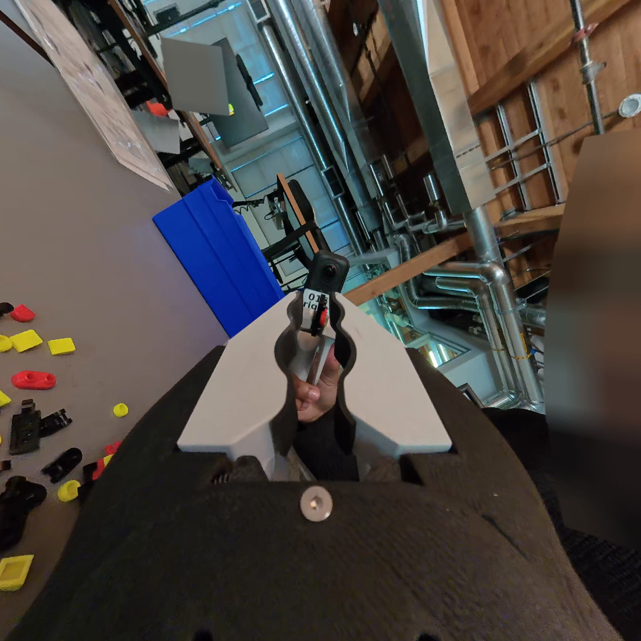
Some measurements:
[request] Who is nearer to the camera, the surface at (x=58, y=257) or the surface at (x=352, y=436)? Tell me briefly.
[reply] It's the surface at (x=352, y=436).
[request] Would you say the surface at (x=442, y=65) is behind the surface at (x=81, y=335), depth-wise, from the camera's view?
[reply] Yes
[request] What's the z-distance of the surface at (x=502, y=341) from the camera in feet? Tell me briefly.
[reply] It's about 9 feet away.
